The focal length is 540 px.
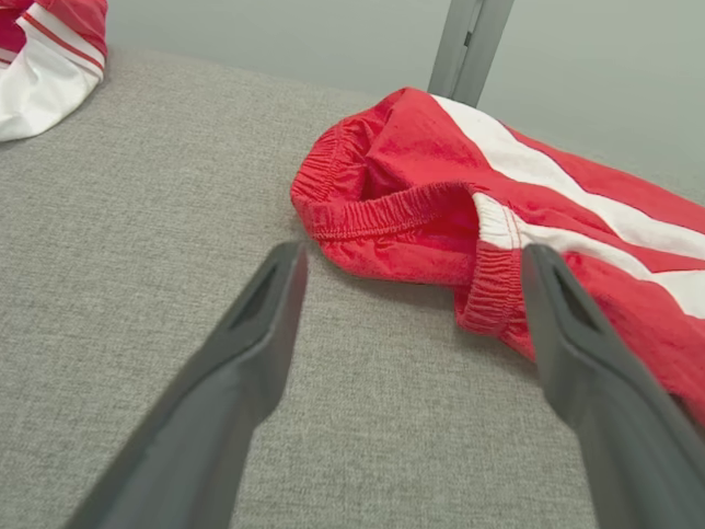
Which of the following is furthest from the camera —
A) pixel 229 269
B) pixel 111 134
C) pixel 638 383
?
pixel 111 134

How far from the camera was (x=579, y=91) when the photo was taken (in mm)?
721

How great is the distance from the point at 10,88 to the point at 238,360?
0.292m

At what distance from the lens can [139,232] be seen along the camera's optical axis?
0.805 ft

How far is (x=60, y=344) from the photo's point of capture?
20.0 cm

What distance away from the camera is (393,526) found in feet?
0.570

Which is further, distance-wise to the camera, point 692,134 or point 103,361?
point 692,134

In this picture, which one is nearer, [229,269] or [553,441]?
[553,441]

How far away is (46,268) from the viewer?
22.3cm

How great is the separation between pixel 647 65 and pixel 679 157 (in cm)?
17.8

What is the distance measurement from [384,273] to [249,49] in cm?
56.0

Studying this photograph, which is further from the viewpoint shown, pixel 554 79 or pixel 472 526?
pixel 554 79

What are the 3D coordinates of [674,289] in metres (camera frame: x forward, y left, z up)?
(0.218, -0.139, -0.011)

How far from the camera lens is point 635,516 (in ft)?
0.196

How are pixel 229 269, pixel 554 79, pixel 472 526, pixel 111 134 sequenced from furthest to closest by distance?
pixel 554 79 > pixel 111 134 > pixel 229 269 > pixel 472 526

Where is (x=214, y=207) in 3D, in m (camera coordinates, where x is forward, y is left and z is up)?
(0.267, 0.067, 0.029)

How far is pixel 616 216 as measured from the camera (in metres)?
0.261

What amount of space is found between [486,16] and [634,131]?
0.299 m

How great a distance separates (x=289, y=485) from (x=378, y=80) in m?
0.626

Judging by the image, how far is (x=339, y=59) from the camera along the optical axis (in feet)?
2.282

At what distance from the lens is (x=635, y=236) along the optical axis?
255 mm

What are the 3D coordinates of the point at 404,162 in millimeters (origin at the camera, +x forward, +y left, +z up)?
(261, -27, 51)

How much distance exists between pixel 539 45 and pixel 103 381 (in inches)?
26.90
